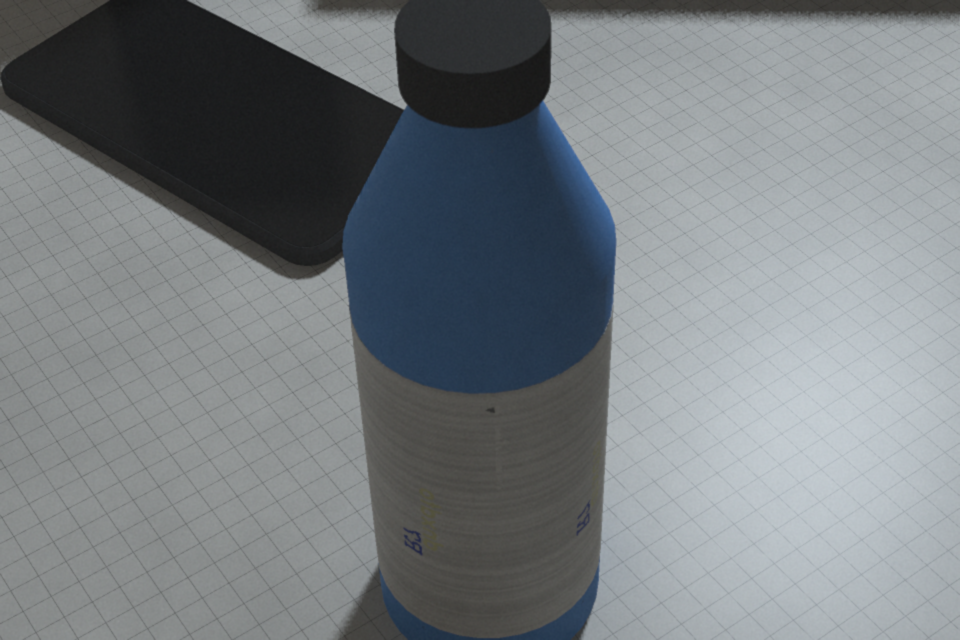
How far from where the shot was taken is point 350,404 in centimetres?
48.2

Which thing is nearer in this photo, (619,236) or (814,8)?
(619,236)

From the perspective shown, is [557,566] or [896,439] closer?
[557,566]

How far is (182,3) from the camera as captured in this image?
61.3 cm

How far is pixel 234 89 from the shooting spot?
576 mm

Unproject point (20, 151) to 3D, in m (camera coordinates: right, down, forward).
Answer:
(-0.160, -0.059, 0.567)

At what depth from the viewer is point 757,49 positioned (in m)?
0.60

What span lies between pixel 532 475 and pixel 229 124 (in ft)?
0.80

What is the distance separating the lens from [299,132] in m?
0.56

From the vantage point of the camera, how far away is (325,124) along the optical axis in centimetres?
56.1

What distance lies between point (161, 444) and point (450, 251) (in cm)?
18.1

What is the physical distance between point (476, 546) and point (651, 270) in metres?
0.17

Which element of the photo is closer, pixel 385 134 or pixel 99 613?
pixel 99 613

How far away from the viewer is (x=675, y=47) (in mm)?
601

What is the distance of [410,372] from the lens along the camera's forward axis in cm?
34.2

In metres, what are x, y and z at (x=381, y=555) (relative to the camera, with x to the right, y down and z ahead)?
(-0.025, 0.060, 0.412)

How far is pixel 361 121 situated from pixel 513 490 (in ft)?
0.75
